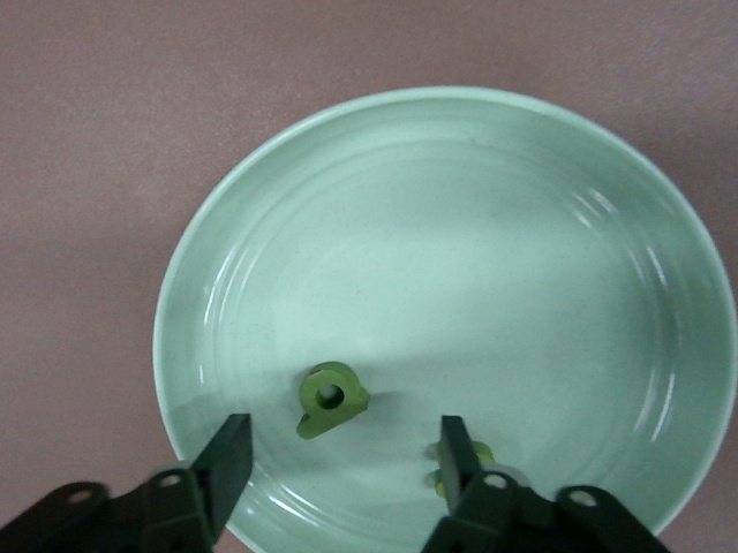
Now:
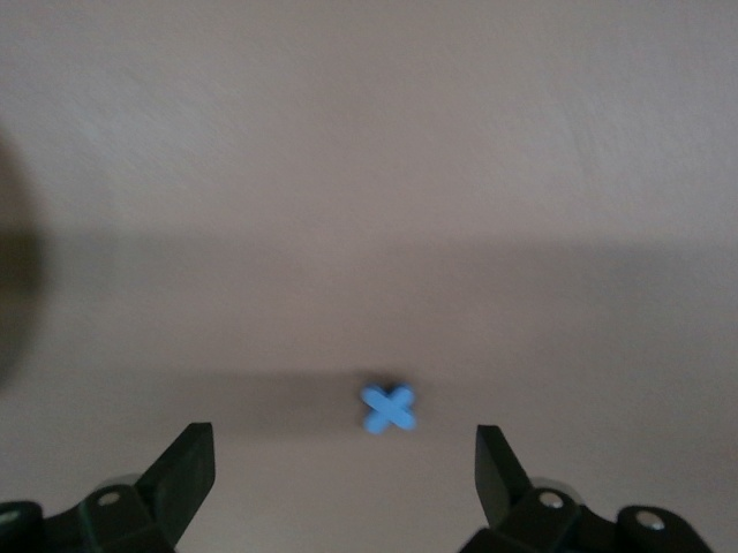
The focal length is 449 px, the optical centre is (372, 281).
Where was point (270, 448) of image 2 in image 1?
out of view
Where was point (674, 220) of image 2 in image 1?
out of view
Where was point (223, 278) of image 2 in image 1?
out of view
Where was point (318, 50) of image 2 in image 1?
out of view
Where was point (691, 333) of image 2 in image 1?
out of view
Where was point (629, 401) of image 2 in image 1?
out of view
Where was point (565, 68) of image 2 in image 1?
out of view
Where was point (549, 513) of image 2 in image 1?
on the gripper
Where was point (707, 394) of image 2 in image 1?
out of view
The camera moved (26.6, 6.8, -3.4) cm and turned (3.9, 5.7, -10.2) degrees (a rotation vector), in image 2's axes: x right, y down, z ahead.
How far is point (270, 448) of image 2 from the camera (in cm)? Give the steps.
In image 1: out of view, so can't triangulate
Estimated depth ≈ 23.6 cm
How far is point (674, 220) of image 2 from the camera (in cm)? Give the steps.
In image 1: out of view, so can't triangulate
Estimated depth ≈ 21.4 cm
